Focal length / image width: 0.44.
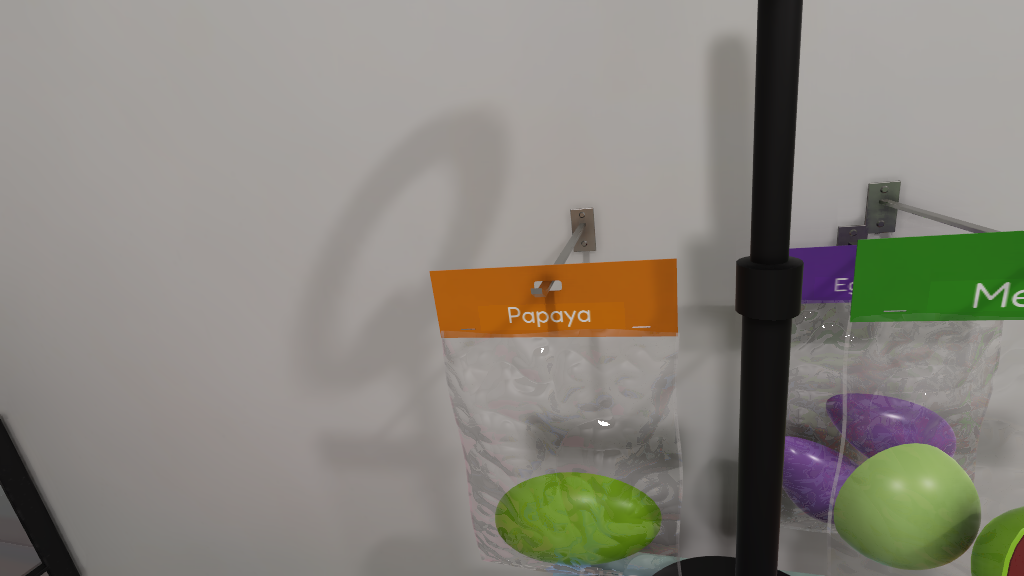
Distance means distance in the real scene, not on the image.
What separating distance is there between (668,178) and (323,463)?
573 millimetres

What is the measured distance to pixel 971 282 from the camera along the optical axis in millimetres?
235

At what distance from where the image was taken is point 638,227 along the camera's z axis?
43.5 cm

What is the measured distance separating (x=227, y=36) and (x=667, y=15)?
434mm

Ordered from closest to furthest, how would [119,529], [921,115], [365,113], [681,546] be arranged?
[921,115], [365,113], [681,546], [119,529]

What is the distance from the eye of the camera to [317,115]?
482mm

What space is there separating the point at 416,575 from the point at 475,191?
0.557 meters

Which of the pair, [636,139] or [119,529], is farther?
[119,529]

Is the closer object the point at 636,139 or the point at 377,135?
the point at 636,139

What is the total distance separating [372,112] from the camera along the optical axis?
1.529ft

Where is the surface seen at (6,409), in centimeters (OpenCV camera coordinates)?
(-87.0, 20.9, 80.0)

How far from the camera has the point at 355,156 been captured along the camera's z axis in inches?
19.13

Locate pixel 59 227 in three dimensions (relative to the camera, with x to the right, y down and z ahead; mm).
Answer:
(-613, -82, 629)

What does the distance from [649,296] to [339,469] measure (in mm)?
547

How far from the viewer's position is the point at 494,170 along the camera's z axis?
0.453 meters

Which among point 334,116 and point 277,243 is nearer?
point 334,116

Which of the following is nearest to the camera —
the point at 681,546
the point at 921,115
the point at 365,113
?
the point at 921,115

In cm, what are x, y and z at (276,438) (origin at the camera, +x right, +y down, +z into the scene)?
(-33.0, 21.1, 65.1)

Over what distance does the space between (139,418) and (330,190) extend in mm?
528

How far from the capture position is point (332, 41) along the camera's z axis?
1.489ft

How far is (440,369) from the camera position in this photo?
0.543m

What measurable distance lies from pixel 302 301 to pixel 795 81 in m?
0.535

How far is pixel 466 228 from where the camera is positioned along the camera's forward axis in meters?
0.480
